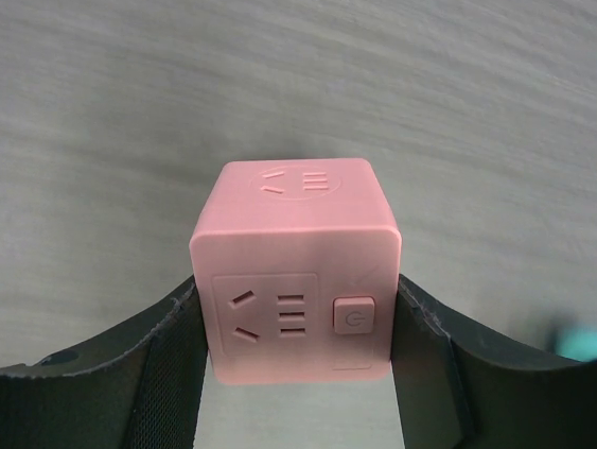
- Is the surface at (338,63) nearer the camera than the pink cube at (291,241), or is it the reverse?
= pink cube at (291,241)
